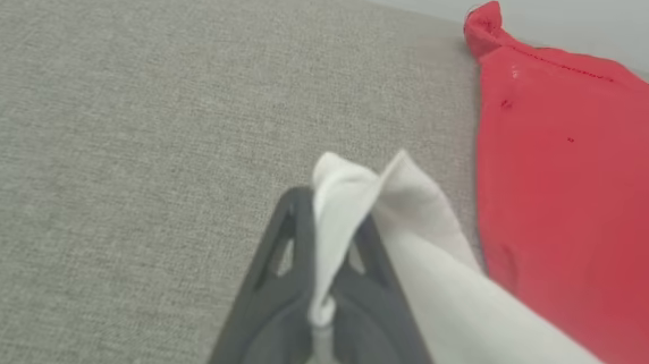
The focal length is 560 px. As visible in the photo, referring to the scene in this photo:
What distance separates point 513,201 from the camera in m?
0.241

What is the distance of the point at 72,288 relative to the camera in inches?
6.80

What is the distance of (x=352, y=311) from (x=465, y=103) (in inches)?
9.53

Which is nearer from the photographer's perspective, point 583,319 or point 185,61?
point 583,319

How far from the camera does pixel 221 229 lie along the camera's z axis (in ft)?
0.656

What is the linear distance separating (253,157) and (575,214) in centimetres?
14.5

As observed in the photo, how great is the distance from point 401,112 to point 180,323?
155 millimetres

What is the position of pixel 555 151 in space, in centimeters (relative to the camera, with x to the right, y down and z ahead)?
(11.7, -1.6, 27.7)

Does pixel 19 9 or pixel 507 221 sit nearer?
pixel 507 221

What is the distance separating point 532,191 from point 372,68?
112mm

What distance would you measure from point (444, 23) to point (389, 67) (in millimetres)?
111

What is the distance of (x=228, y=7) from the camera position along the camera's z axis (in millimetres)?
335

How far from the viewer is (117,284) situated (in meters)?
0.177

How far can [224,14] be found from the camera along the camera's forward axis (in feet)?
1.068

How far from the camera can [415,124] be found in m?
0.273

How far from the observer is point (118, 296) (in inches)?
6.85

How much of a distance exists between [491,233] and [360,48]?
0.154 meters

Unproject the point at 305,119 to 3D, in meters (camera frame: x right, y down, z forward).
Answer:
(-0.009, -0.029, 0.258)

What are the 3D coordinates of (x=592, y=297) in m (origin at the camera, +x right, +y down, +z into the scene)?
(0.104, 0.045, 0.213)

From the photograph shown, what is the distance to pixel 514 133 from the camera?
28.2 centimetres
